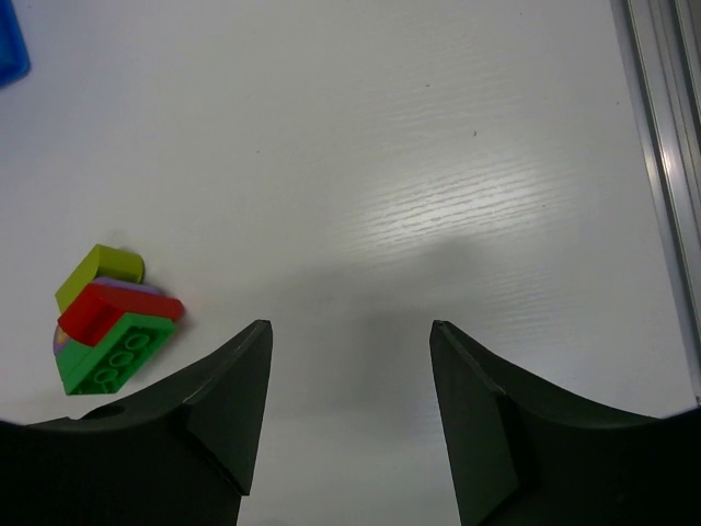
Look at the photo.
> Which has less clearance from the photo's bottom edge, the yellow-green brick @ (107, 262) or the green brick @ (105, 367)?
the green brick
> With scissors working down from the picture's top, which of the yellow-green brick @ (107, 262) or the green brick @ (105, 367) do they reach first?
the yellow-green brick
